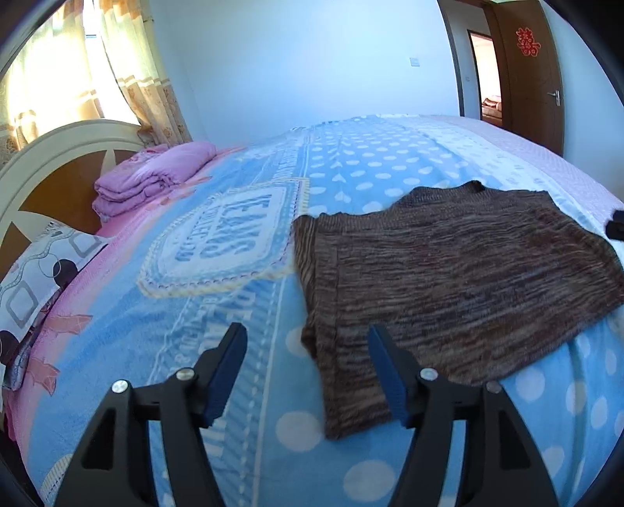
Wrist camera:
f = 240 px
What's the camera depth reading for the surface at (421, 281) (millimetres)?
195 millimetres
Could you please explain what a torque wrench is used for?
It is used to tighten a bolt or nut to a specific torque.
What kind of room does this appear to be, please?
It appears to be a bedroom.
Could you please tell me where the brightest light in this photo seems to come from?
The brightest light comes from the window at the upper left.
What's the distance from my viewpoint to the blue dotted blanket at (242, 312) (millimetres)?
221 millimetres
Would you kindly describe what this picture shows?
A two-fingered gripper is held in front of a brown knitted garment lying on a bed with a blue patterned cover, with a folded pinkish-purple blanket, curtains and an open door behind.
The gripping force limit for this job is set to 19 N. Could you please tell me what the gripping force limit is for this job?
19 N
